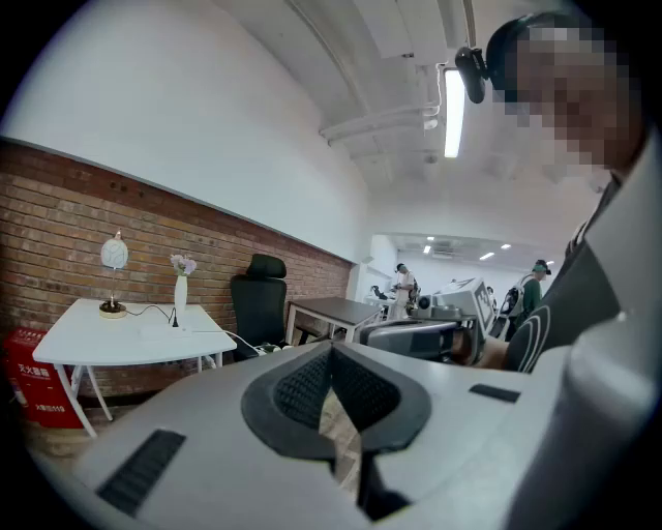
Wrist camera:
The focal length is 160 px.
Quick one: depth of the surface at <254, 234>?
Approx. 4.2ft
What distance is the surface at <427, 210> from the camera at?
Approx. 8.5ft
How far back from the lens is the surface at <476, 266>?
Approx. 14.2ft
Of the surface at <276, 214> and the surface at <243, 301>, which lies nearer to the camera?
The surface at <243, 301>
